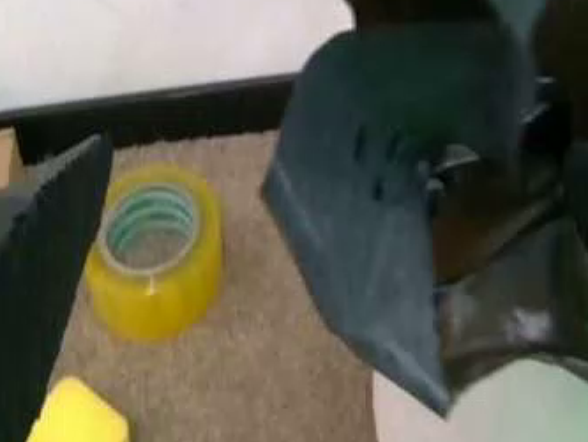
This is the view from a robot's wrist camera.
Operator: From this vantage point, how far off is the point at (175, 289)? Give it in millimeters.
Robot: Roughly 472 mm.
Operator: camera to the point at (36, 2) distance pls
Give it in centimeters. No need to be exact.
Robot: 52 cm.
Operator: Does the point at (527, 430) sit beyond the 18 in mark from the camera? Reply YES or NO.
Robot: NO
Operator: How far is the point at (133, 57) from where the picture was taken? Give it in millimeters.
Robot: Depth: 563 mm.
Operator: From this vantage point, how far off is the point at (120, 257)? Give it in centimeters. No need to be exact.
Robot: 52 cm or so.
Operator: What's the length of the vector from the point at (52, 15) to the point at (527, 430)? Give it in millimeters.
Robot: The distance is about 474 mm.
